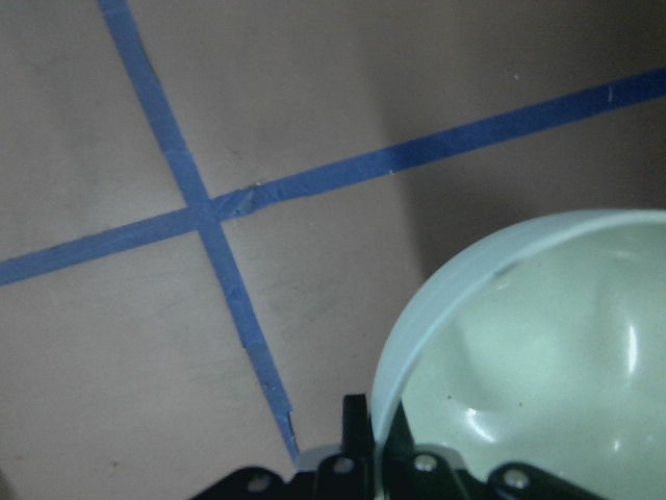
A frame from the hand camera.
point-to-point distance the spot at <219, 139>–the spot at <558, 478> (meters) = 0.153
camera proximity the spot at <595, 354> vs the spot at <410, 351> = spot at <410, 351>
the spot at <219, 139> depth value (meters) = 0.184
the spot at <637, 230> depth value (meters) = 0.174
